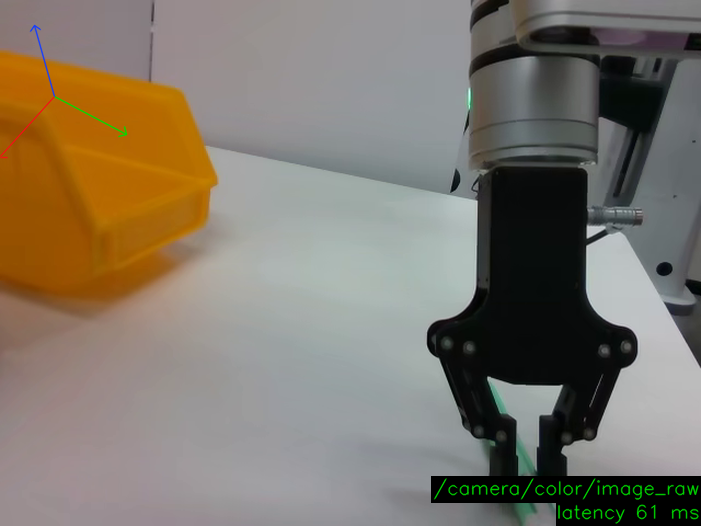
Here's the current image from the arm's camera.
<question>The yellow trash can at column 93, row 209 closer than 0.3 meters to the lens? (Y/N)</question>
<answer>N</answer>
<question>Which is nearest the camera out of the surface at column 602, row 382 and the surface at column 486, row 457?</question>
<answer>surface at column 602, row 382</answer>
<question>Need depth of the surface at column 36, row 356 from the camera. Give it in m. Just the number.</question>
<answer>0.36</answer>
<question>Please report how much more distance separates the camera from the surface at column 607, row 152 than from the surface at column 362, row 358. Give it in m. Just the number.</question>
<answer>1.62</answer>
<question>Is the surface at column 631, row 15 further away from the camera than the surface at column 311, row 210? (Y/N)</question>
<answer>N</answer>
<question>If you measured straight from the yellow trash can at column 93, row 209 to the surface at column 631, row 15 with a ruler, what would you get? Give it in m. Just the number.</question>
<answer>0.29</answer>
